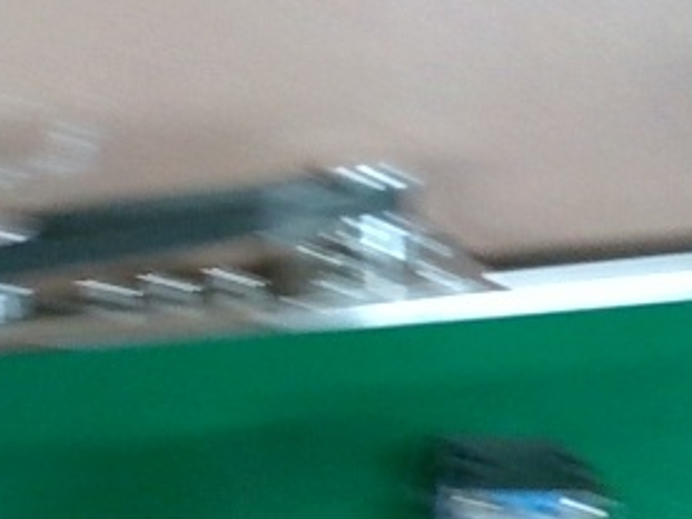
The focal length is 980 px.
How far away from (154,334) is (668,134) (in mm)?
169

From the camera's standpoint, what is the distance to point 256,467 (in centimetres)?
23.0

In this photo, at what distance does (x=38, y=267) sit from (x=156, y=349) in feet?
0.109

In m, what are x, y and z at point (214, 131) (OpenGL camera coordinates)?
(-0.038, 0.037, -0.277)

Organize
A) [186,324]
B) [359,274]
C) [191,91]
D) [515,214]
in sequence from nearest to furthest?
[186,324] → [359,274] → [191,91] → [515,214]

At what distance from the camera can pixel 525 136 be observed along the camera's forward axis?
0.951 ft

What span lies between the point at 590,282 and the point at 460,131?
0.244 feet

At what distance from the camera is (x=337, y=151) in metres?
0.283

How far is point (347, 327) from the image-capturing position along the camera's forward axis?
0.223m

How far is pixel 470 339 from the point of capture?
22.7 cm

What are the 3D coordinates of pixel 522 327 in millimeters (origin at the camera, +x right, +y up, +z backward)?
(40, -15, -227)

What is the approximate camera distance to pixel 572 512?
0.781ft

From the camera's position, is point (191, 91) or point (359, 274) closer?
point (359, 274)

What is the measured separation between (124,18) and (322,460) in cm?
13.2

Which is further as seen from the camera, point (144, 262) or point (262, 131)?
point (262, 131)

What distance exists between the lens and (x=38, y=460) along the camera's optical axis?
225mm

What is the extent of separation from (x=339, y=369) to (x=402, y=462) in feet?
0.092

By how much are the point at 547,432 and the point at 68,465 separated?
112 mm

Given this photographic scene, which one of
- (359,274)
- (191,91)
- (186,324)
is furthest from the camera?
(191,91)

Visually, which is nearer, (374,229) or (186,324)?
(186,324)

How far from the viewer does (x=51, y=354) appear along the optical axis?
0.714 ft

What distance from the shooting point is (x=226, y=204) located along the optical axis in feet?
0.764

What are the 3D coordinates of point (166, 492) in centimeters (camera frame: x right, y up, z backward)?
(-4.2, -5.4, -23.0)
